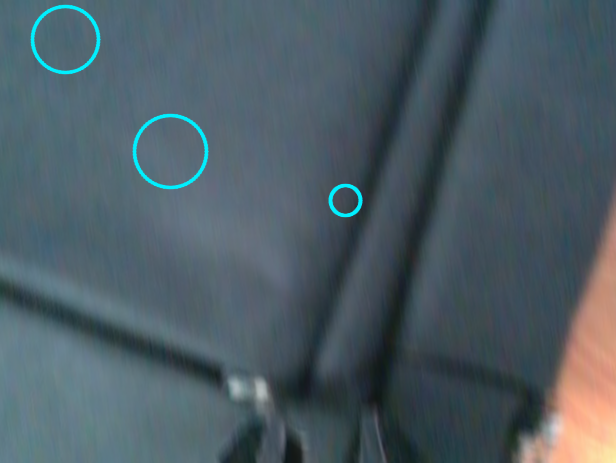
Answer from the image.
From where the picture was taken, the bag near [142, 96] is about 13.3 centimeters away.
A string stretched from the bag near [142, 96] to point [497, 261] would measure 8.9 centimeters.
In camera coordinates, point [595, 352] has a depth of 16.2 centimeters.
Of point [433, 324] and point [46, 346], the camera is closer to point [433, 324].
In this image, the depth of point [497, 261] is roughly 11.5 centimeters.
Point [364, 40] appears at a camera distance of 12.5 centimeters.
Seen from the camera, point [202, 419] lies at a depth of 12.4 centimeters.
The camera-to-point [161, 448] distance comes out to 12.7 centimeters.
